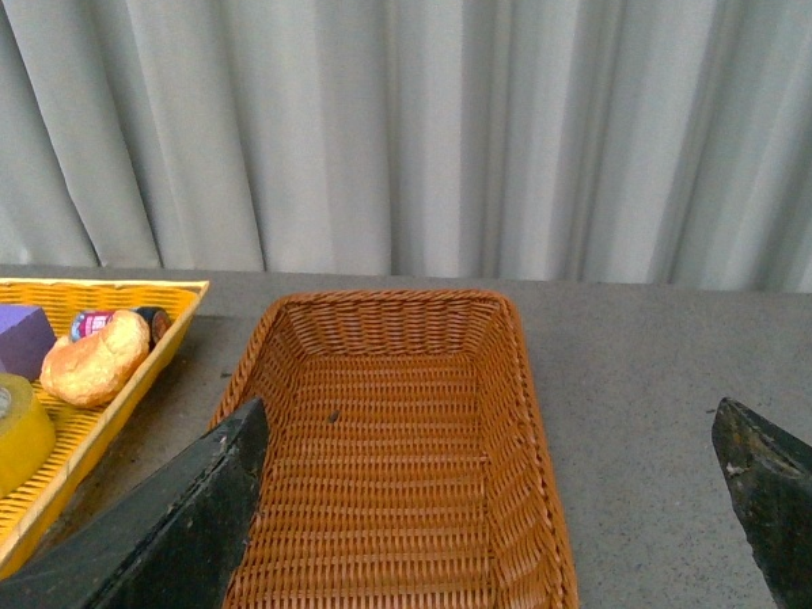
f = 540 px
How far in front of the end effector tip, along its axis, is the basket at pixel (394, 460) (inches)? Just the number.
8.9

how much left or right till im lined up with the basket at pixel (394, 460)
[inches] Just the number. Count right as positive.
-1.6

